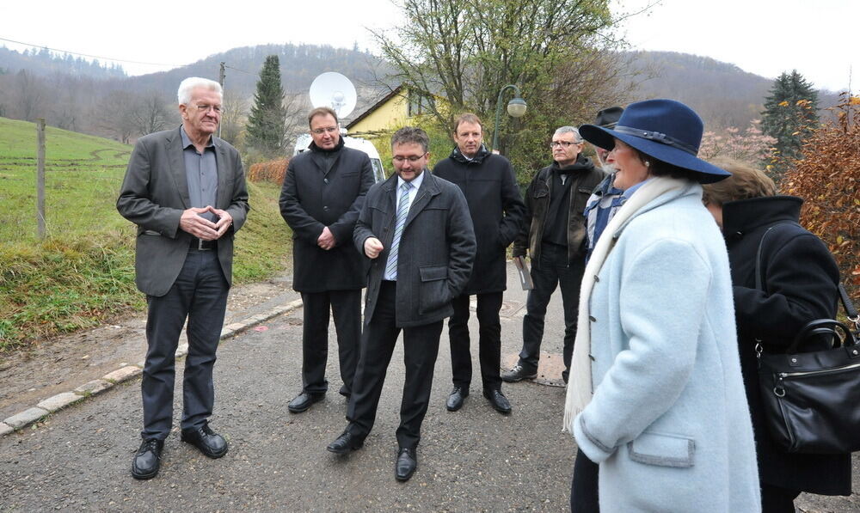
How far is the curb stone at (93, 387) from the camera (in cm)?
377.4
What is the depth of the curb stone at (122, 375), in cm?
404.3
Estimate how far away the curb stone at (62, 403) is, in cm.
354.2
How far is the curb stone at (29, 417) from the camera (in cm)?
328.1
